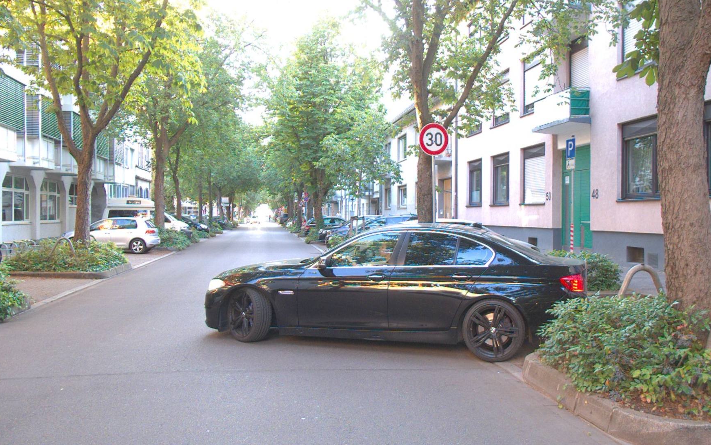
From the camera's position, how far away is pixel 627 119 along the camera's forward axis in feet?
54.6

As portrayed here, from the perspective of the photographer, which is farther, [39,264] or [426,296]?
[39,264]

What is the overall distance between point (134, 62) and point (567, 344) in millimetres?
17330

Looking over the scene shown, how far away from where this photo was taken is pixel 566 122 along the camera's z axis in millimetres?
18776

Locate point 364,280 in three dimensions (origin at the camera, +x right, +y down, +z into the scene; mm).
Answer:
(108, 635, 7651)

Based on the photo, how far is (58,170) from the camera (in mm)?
32377

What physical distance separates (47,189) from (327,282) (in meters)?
30.0

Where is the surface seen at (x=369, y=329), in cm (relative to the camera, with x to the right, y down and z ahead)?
(15, 117, 755)

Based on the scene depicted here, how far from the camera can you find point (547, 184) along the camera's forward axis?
21473 millimetres

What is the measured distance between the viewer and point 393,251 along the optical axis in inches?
317

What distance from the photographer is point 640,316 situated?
18.7 feet

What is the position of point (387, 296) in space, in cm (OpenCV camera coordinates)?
(38, 81, 758)

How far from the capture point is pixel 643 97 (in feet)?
52.8

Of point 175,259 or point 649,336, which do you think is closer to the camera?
point 649,336

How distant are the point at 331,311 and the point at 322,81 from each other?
95.9 feet

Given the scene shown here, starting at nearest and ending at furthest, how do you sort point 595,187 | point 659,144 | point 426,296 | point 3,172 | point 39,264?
point 426,296, point 659,144, point 39,264, point 595,187, point 3,172

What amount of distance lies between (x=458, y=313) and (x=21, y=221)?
3382 centimetres

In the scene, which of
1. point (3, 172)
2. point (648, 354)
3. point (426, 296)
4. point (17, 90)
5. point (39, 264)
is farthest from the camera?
point (3, 172)

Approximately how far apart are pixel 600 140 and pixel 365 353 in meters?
13.0

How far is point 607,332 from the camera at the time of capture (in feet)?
18.3

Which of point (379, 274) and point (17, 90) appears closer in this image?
point (379, 274)

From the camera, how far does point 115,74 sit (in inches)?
738

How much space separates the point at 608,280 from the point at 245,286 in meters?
7.69
